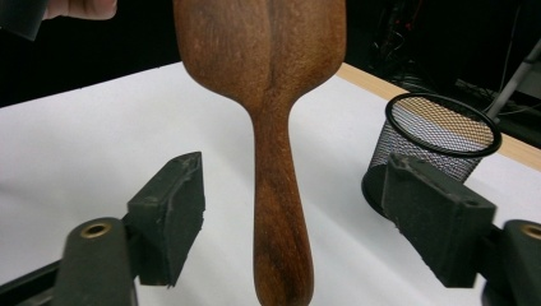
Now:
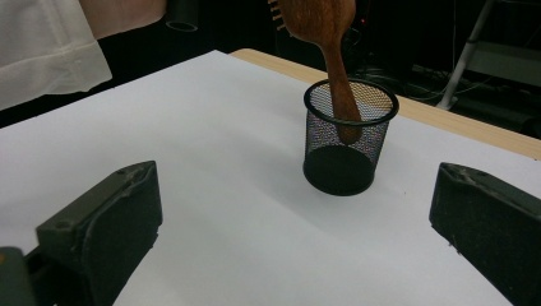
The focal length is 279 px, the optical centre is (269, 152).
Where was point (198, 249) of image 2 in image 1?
[248, 264]
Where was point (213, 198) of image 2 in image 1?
hidden
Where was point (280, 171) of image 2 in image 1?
[337, 186]
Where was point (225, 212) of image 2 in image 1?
hidden
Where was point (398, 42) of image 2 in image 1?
[444, 53]
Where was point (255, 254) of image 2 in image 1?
hidden
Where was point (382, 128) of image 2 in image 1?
[479, 161]
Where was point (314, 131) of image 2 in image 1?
[394, 152]
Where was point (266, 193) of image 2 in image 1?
[322, 209]
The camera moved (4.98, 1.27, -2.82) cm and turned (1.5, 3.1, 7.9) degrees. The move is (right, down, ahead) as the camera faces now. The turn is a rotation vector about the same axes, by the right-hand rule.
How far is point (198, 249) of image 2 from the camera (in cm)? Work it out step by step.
In image 1: (248, 264)
Lens distortion: small
Corrected for the turn = (248, 264) rotated by (-1.5, -3.1, -7.9) degrees = (249, 276)
Shift in x = 249 − 198 = 51 px
Pixels from centre = 249 − 269 = -20 px
Depth = (focal length × move right − pixels from centre × move ahead) ÷ shift = (279 × 4.98 − (-20) × (-2.82)) ÷ 51 = (1389.42 − 56.4) ÷ 51 = 1333.02 ÷ 51 = 26.1 cm
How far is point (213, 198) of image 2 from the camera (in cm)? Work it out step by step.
In image 1: hidden, so can't triangulate
Estimated depth ≈ 30.6 cm
